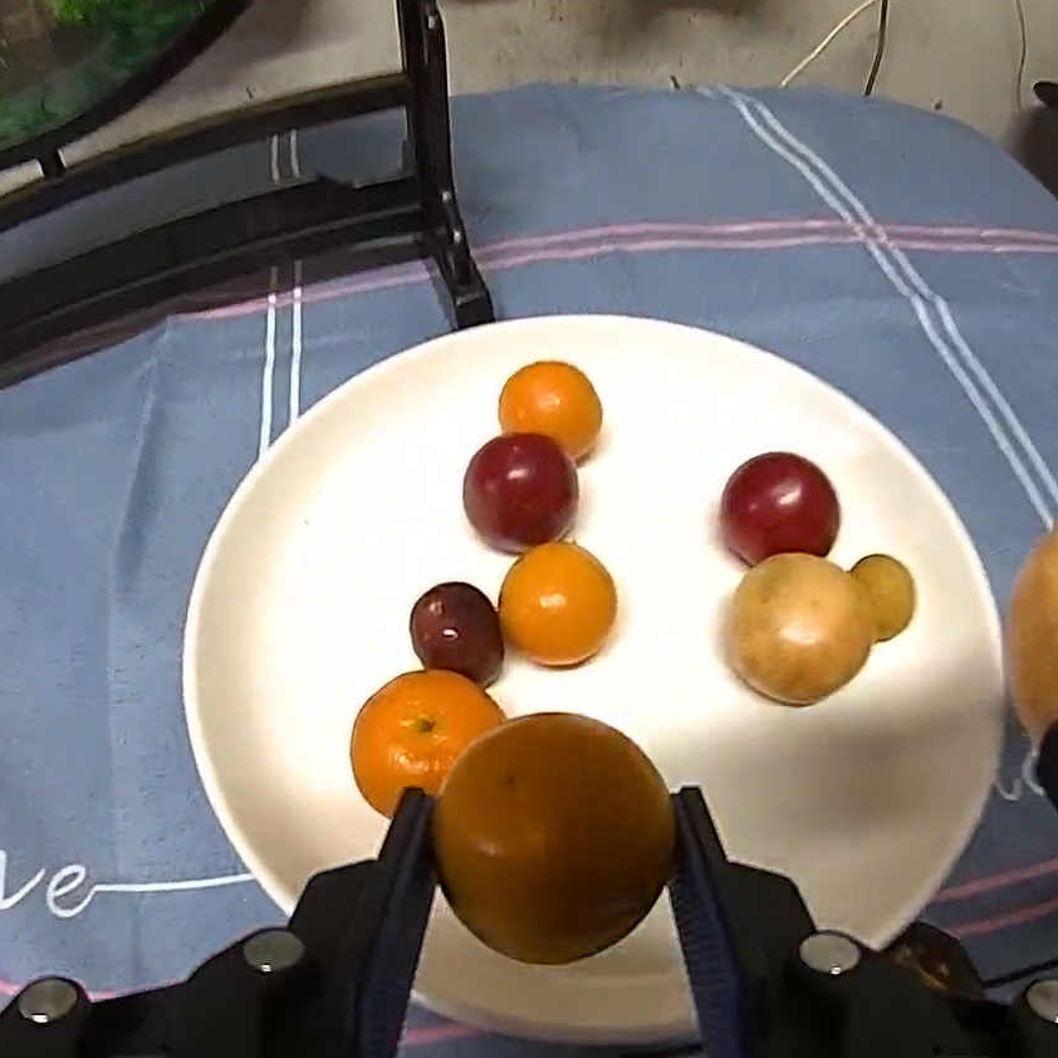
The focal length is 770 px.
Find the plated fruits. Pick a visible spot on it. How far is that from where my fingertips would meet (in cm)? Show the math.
Where the fingertips would meet: pixel (545, 808), depth ≈ 13.1 cm
Plated fruits: pixel (549, 605), depth ≈ 22.3 cm
Forward = object depth − fingertip depth = 22.3 − 13.1 = 9.2 cm
Right of the fingertips ≈ 0.1 cm
Down from the fingertips ≈ -3.5 cm
Distance = √(forward² + right² + down²) = √(9.2² + 0.1² + (-3.5)²) = 9.8 cm
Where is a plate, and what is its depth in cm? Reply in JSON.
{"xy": [298, 517], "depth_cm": 25.6}
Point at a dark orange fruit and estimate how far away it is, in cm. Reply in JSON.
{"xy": [556, 836], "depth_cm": 10.0}
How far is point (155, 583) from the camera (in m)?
0.255
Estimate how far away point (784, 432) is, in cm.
28.0
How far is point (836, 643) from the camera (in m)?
0.216
